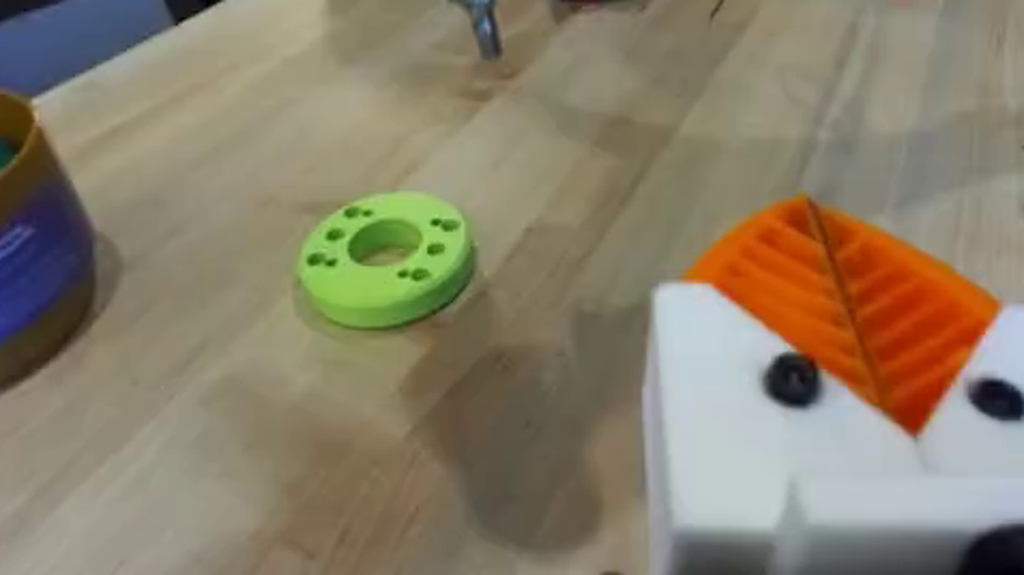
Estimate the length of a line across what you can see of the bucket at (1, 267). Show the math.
Actual size ≈ 13.4 cm
Opposite edges: (18, 97), (18, 378)
Size in pixels = 378 − 97 = 281 px
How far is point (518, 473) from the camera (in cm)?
32.2
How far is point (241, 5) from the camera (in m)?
0.690
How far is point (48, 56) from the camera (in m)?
1.310
